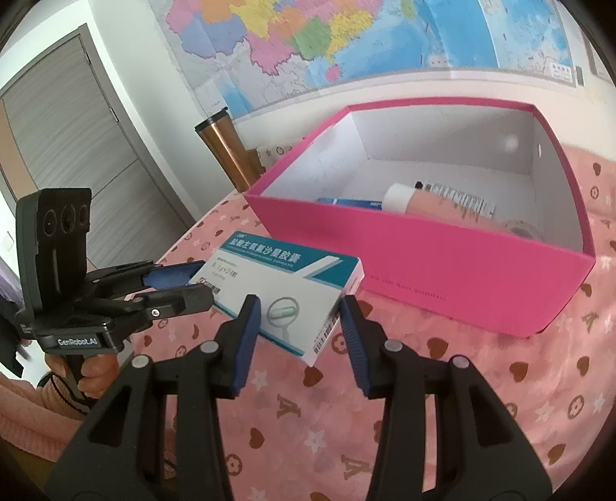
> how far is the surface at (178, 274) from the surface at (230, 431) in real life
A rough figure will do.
15 centimeters
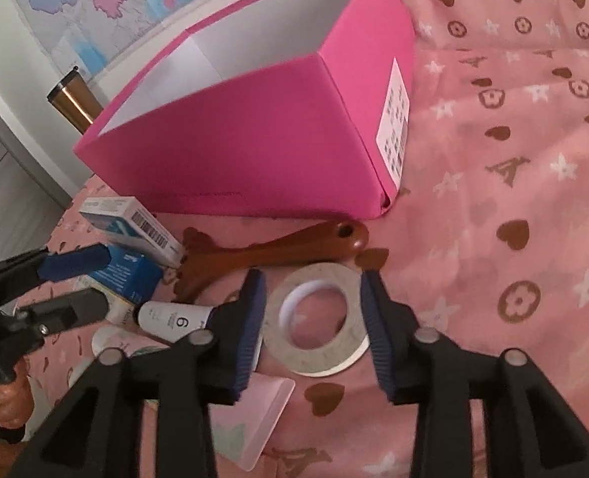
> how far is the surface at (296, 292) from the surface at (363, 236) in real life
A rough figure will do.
5 centimeters
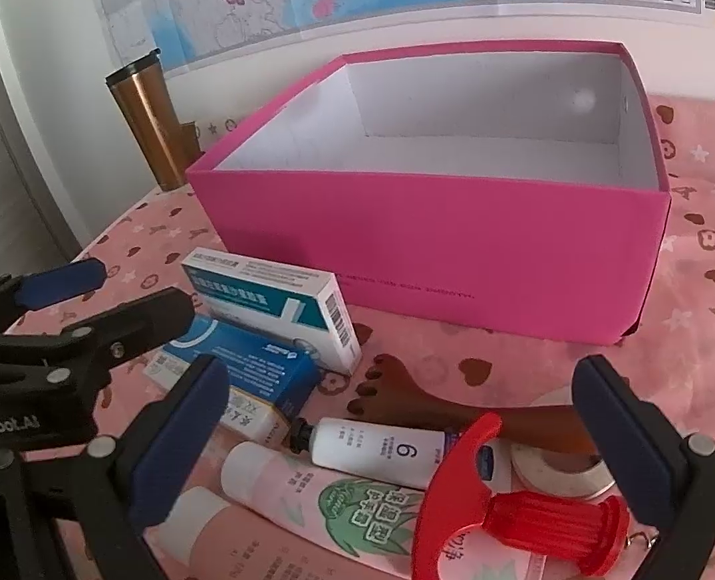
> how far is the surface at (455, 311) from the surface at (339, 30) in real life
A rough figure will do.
36 centimeters
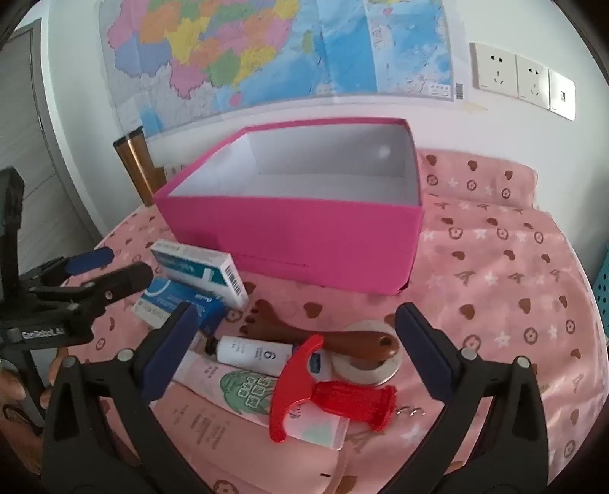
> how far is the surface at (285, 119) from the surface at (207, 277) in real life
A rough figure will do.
33 centimeters
